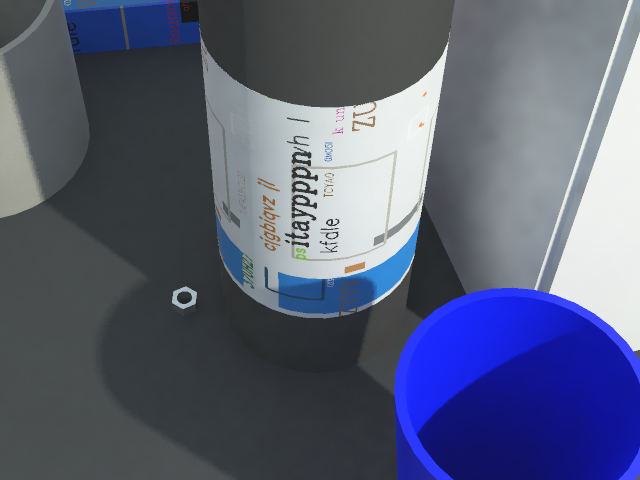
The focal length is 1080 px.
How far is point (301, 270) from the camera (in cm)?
36.9
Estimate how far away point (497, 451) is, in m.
0.38
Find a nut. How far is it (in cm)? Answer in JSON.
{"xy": [182, 295], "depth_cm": 44.1}
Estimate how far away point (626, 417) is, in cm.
30.8
